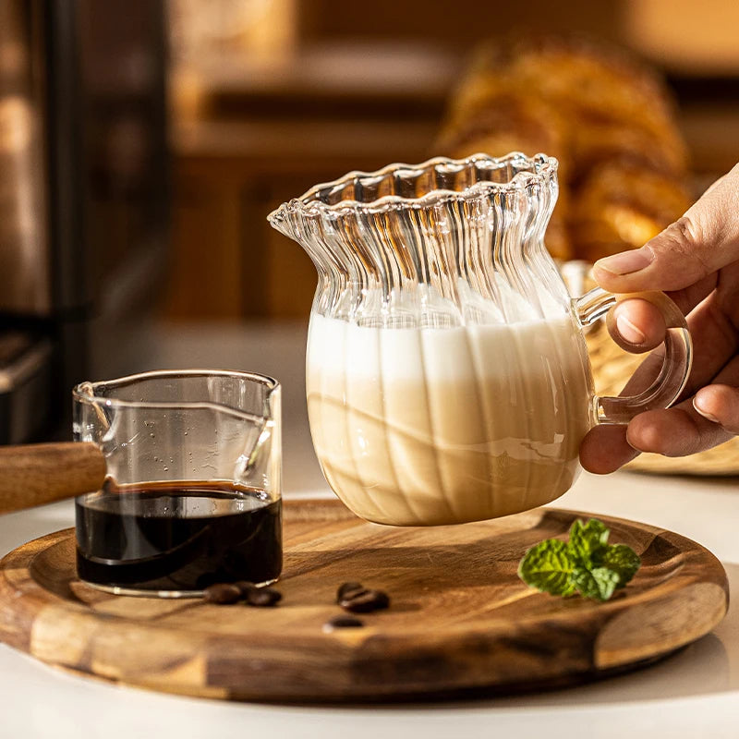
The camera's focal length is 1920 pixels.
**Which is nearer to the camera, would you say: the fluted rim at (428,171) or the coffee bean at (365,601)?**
the coffee bean

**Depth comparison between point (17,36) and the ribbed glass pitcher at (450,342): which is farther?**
point (17,36)

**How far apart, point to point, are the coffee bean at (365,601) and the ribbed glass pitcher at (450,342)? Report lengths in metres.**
0.074 m

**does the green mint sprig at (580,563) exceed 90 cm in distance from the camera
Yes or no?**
no

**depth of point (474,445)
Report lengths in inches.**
20.6 in

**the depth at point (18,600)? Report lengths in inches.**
19.6 in

